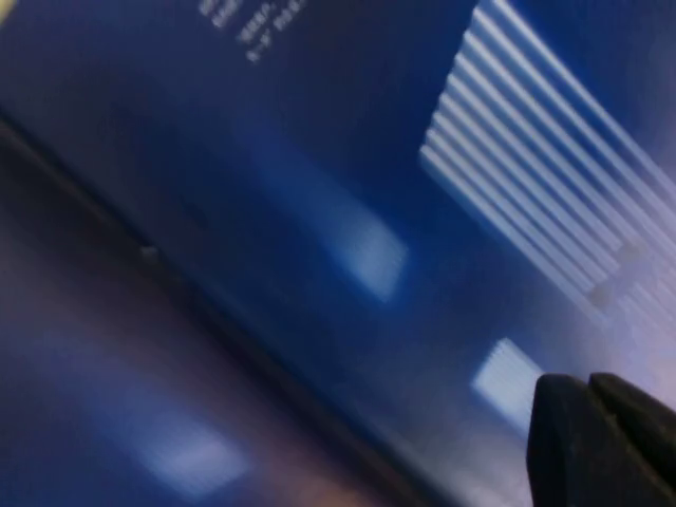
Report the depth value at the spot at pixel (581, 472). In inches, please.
3.1 in or so.
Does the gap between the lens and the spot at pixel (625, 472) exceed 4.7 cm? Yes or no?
yes
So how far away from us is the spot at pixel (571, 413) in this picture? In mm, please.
It's roughly 95 mm from the lens.
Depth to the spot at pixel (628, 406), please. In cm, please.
9.7 cm.
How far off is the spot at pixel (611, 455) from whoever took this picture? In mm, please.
Looks like 83 mm.
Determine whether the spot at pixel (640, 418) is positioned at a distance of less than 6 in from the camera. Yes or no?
yes
